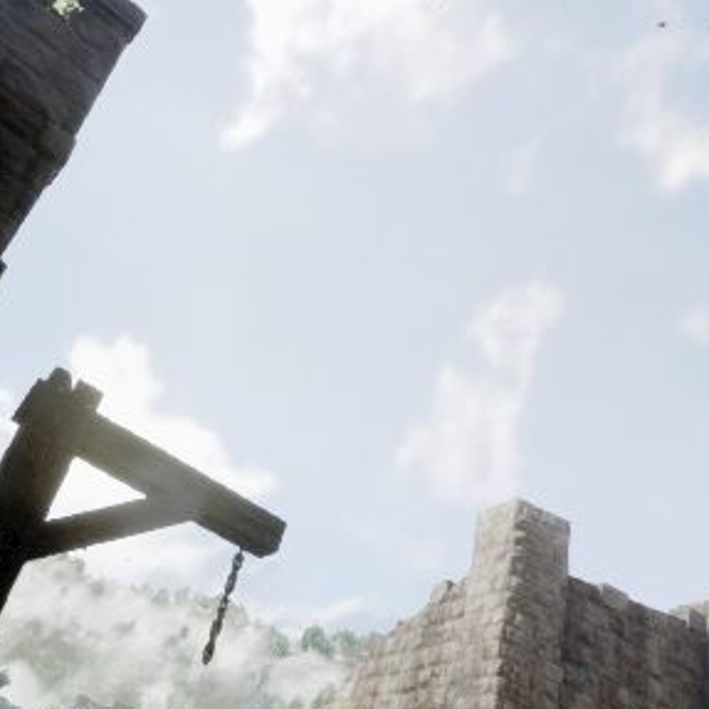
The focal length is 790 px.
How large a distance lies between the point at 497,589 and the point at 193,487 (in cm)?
1327

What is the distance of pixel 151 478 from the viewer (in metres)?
3.91

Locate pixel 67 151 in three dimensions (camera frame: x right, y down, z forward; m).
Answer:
(-2.30, -1.61, 6.02)

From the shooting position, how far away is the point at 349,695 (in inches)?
787

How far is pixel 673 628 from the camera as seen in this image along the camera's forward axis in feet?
58.9

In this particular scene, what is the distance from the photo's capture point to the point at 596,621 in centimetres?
1715

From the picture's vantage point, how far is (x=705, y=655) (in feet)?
59.1

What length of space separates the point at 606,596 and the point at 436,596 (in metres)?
3.47

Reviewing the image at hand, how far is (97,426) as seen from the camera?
382 cm

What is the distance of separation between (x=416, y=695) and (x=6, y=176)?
15.3m

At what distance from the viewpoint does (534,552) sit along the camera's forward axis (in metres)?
16.7

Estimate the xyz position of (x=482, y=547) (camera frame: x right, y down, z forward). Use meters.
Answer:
(2.49, 4.08, 17.34)

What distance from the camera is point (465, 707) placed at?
15354 mm

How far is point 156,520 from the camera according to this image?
3.86 meters

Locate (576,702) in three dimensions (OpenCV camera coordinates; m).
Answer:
(4.03, 6.69, 16.03)
